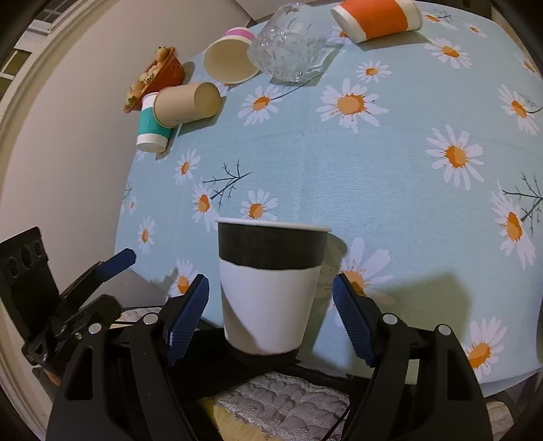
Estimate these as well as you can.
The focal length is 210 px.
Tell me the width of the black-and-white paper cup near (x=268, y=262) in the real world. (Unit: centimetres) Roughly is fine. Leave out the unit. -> 5
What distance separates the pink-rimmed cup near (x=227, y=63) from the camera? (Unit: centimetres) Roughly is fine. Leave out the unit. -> 21
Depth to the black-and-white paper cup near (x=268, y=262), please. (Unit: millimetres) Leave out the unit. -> 100
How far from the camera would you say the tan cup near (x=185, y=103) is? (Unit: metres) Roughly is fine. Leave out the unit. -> 0.22
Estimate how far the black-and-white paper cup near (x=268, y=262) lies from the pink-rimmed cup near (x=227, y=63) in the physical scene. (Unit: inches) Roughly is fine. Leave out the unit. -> 10
